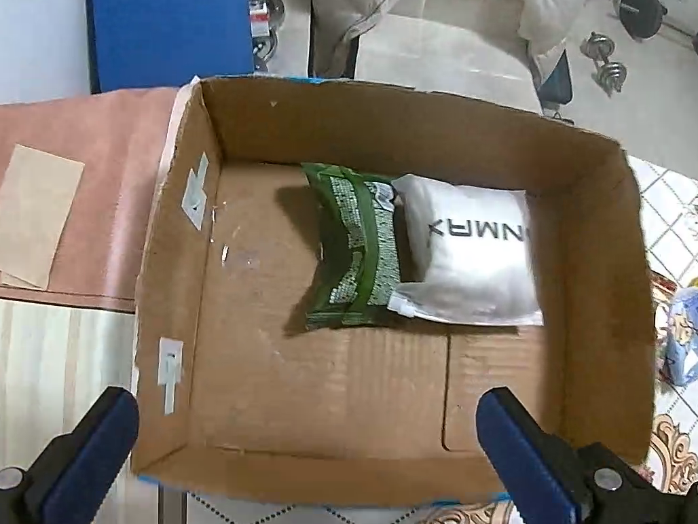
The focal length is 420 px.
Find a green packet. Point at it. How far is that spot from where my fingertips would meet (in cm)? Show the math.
Where the fingertips would meet: pixel (305, 376), depth ≈ 13.1 cm
Green packet: pixel (360, 268), depth ≈ 27.7 cm
Forward = object depth - fingertip depth = 27.7 - 13.1 = 14.6 cm
Right of the fingertips ≈ 3.7 cm
Down from the fingertips ≈ -3.4 cm
Total distance = √(forward² + right² + down²) = √(14.6² + 3.7² + (-3.4)²) = 15.4 cm
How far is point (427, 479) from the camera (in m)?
0.23
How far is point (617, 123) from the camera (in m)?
1.21
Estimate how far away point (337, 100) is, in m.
0.26
